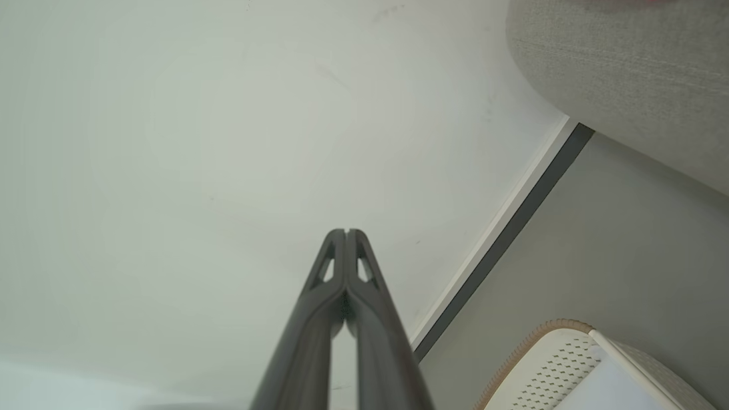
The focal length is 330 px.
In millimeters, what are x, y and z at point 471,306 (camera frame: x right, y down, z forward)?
(251, 239, 768)

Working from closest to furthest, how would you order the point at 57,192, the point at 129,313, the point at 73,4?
1. the point at 73,4
2. the point at 57,192
3. the point at 129,313

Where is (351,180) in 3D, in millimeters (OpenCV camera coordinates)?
(-25, -44, 596)

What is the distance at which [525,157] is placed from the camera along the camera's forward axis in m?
0.615

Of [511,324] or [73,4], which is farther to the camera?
[511,324]

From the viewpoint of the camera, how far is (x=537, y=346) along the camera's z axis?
0.435m

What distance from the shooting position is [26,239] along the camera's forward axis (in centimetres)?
57.2

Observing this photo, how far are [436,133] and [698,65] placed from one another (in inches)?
15.84

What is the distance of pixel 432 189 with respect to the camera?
62.5 cm

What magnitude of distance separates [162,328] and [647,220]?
96.1cm

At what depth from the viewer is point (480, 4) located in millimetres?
480

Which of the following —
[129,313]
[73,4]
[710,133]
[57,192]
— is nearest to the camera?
[710,133]

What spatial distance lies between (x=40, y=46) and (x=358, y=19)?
45.5 centimetres

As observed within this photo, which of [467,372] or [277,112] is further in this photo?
[467,372]

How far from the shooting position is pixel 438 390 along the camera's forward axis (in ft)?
2.568

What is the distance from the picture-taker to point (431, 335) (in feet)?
2.732

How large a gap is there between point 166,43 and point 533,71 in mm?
479

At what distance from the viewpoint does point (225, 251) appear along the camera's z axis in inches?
25.26

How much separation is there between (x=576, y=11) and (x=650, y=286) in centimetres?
39.6

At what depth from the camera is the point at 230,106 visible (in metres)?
0.509

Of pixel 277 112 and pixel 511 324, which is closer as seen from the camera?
pixel 277 112

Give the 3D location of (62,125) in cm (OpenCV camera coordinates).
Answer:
(-48.0, -12.8, 48.6)

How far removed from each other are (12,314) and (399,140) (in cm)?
93.2
